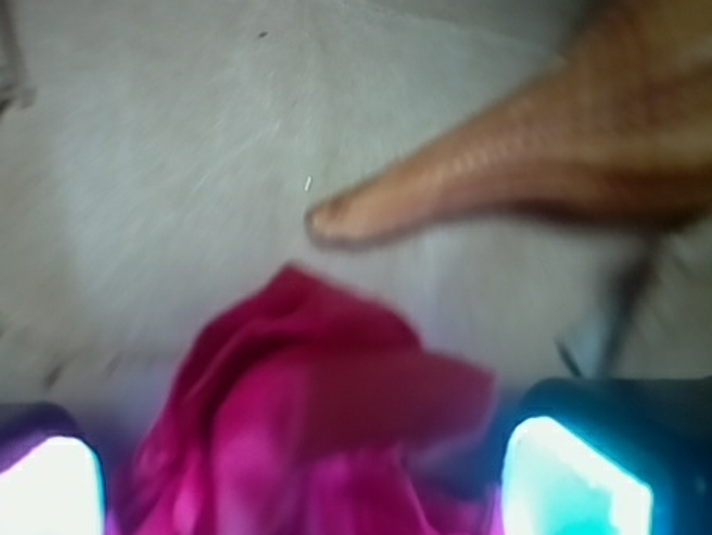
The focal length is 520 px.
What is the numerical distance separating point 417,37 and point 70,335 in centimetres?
6.9

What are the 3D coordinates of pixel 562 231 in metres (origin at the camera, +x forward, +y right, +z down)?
(0.082, 0.031, -0.005)

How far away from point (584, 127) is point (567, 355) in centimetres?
3.3

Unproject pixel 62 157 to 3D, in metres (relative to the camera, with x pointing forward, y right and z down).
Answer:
(0.072, -0.043, -0.016)

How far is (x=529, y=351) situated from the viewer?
0.080 metres

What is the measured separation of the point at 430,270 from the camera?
0.257 feet

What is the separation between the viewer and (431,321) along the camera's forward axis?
78 millimetres

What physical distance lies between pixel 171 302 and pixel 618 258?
0.219ft

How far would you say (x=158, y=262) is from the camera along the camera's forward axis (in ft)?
0.239

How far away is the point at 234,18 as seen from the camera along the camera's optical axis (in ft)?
0.250

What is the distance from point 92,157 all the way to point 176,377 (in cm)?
3.5

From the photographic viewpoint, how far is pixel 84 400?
70 millimetres

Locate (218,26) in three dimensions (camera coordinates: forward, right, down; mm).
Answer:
(76, -21, -37)

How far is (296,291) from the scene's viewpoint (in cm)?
7.5

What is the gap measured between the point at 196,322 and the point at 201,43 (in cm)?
4.2

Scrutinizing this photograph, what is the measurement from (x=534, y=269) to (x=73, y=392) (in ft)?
0.229

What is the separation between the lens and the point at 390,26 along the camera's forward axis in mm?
80

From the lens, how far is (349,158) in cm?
7.8
